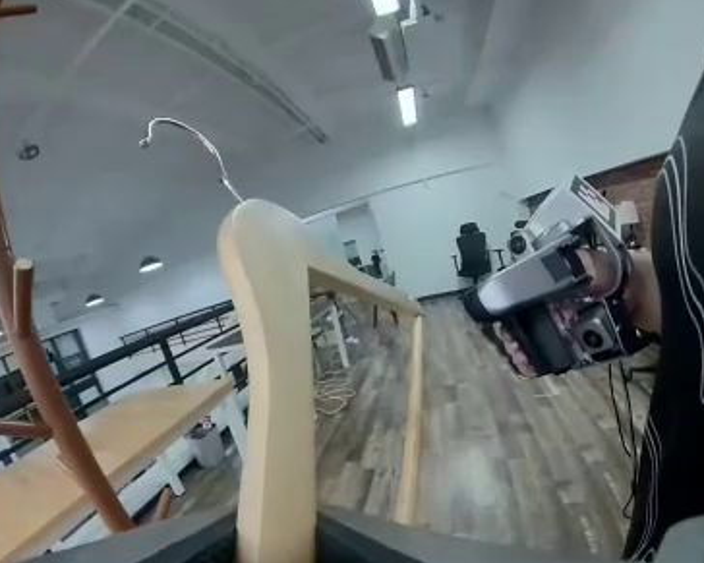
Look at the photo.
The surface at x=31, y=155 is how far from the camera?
1.44m

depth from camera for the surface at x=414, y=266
5.50m

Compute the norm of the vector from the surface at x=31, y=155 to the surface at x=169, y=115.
1.72m

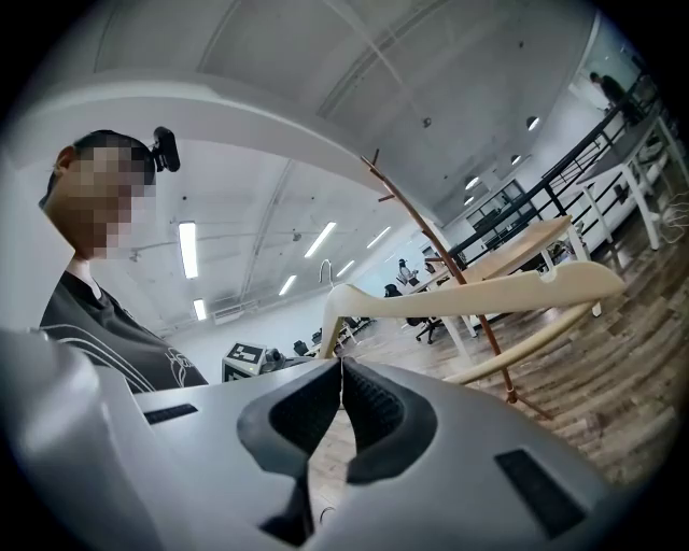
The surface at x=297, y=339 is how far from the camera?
5.23m

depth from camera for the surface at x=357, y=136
2.26m

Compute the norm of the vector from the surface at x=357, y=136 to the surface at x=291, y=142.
2.15m

